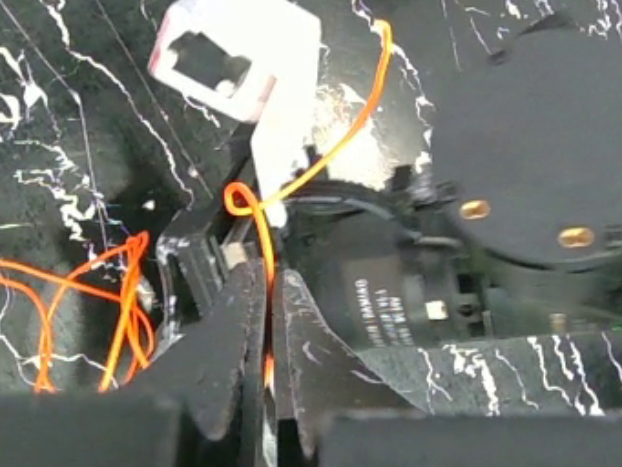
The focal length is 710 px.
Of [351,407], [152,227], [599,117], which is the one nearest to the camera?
[351,407]

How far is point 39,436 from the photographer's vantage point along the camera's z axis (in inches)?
1.58

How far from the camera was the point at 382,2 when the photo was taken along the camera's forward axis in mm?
391

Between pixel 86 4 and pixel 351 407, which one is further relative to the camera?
pixel 86 4

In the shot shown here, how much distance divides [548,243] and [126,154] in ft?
0.76

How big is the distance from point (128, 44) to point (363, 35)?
0.13 metres

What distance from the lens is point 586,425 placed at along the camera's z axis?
3.5 centimetres

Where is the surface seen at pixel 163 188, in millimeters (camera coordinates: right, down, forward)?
(-72, -22, 343)

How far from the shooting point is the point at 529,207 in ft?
0.52

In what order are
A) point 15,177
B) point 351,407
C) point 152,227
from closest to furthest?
1. point 351,407
2. point 15,177
3. point 152,227

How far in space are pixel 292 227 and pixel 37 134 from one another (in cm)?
15.0

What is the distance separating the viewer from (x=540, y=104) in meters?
0.16

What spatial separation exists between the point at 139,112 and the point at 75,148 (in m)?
0.04

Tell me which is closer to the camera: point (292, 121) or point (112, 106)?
point (292, 121)

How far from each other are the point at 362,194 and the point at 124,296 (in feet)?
0.47

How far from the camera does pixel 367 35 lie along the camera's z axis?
387 mm

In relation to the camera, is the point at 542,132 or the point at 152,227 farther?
the point at 152,227

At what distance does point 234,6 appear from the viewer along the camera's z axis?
204 millimetres

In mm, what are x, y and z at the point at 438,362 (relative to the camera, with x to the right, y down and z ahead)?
(72, 72, 408)

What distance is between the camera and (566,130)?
15.9cm

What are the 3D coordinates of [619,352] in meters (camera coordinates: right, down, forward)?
(0.196, 0.076, 0.463)

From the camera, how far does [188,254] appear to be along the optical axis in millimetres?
217

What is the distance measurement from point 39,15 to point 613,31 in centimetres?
35.5
